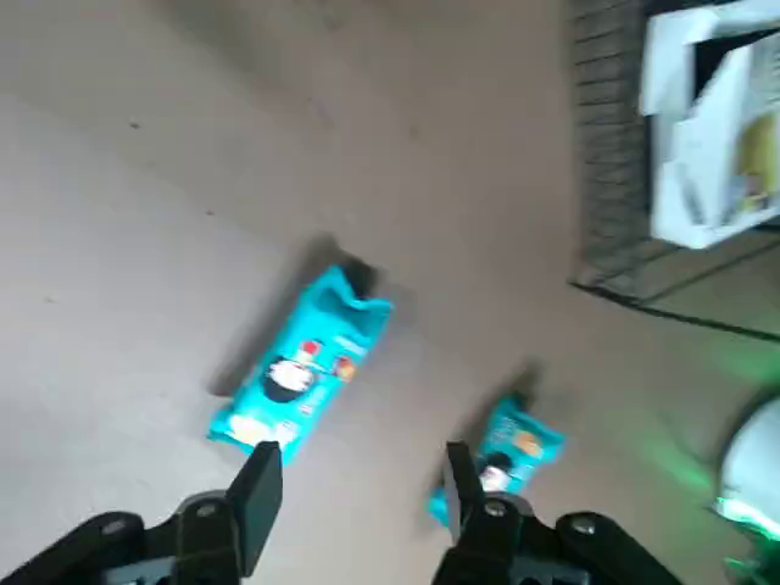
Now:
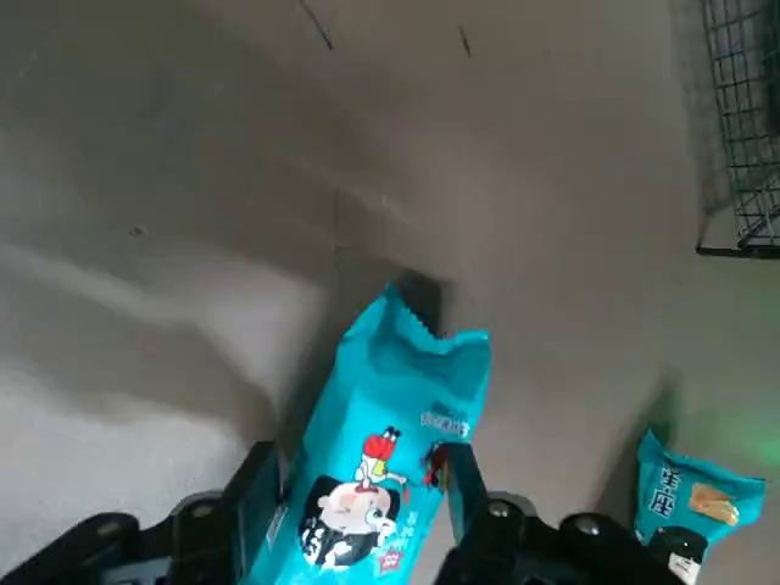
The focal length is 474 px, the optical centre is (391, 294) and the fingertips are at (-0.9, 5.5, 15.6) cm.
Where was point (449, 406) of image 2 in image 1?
[353, 337]
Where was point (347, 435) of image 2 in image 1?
[295, 337]
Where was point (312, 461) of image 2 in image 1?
[275, 346]
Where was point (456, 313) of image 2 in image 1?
[378, 288]
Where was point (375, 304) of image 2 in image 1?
[323, 274]
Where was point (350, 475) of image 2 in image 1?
[292, 357]
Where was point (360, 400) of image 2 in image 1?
[305, 321]
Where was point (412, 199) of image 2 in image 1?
[362, 217]
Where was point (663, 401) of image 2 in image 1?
[528, 378]
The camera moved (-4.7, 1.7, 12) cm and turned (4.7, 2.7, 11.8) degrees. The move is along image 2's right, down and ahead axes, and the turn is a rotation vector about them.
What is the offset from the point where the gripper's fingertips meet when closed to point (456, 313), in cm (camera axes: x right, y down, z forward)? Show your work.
Same point in image 1: (378, 288)
Lens distortion: small
With the camera's turn undone = (378, 288) rotated by (-4.7, -2.7, -11.8) degrees = (359, 332)
Shift in x = 359 − 456 = -97 px
Pixels from centre = 359 − 391 = -32 px
Depth = (focal length × move right − pixels from centre × move ahead) / shift = (474 × (-4.7) − (-32) × 12) / (-97) = (-2227.8 − (-384)) / (-97) = -1843.8 / (-97) = 19.0 cm
Right of the camera = (x − centre x) × depth / focal length = (456 − 391) × 19.0 / 474 = 2.6 cm
Down from the camera = (y − centre y) × depth / focal length = (313 − 294) × 19.0 / 474 = 0.8 cm
Offset = (right, down, depth) − fingertips = (2.6, 0.8, 19.0) − (-0.9, 5.5, 15.6) = (3.5, -4.7, 3.4) cm
Would the fingertips close on that exact spot? no
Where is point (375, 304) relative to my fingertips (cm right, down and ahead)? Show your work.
Same point in image 1: (323, 274)
Lens distortion: small
With the camera's turn undone = (323, 274) rotated by (-4.7, -2.7, -11.8) degrees = (301, 329)
Shift in x = 301 − 375 = -74 px
Pixels from centre = 301 − 391 = -90 px
Depth = (focal length × move right − pixels from centre × move ahead) / shift = (474 × (-4.7) − (-90) × 12) / (-74) = (-2227.8 − (-1080)) / (-74) = -1147.8 / (-74) = 15.5 cm
Right of the camera = (x − centre x) × depth / focal length = (375 − 391) × 15.5 / 474 = -0.5 cm
Down from the camera = (y − centre y) × depth / focal length = (304 − 294) × 15.5 / 474 = 0.3 cm
Offset = (right, down, depth) − fingertips = (-0.5, 0.3, 15.5) − (-0.9, 5.5, 15.6) = (0.4, -5.2, -0.1) cm
Would the fingertips close on that exact spot? no
